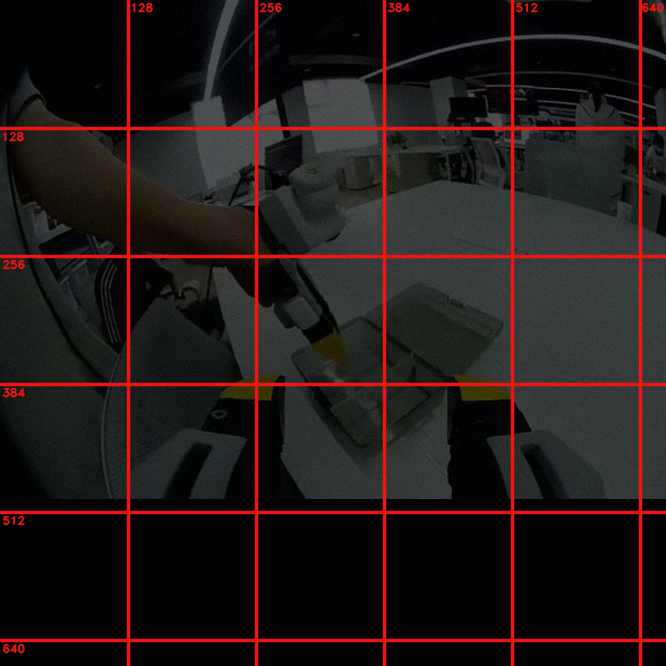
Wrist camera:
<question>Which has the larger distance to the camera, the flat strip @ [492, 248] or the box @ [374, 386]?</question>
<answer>the flat strip</answer>
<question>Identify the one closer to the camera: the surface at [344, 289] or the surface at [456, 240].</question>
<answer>the surface at [344, 289]</answer>
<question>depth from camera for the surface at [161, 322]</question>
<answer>28.8 cm</answer>
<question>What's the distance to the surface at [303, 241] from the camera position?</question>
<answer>21.7 cm</answer>
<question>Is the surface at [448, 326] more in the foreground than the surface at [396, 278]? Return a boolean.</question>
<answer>true</answer>
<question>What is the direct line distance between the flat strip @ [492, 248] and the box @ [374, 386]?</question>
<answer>45.7 cm</answer>
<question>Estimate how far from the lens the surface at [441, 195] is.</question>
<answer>99.6 cm</answer>
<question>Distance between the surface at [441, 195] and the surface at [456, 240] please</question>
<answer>48.3 cm</answer>
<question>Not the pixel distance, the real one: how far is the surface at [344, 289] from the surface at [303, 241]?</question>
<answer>30.5 cm</answer>
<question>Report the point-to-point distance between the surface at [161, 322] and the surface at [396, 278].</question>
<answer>43.5 cm</answer>
